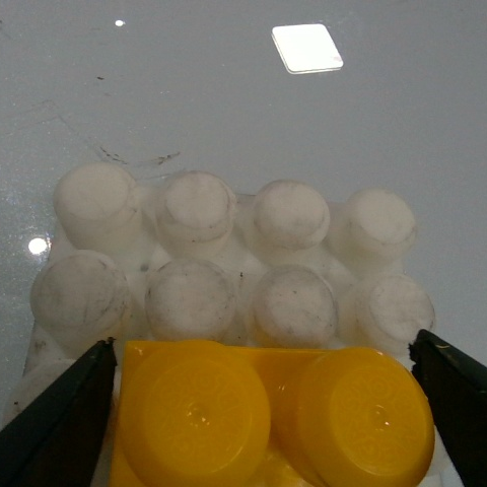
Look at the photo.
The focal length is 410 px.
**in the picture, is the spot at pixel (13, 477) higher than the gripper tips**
no

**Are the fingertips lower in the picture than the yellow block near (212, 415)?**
no

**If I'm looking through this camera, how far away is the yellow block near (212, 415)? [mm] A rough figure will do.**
68

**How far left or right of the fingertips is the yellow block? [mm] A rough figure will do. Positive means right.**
-10

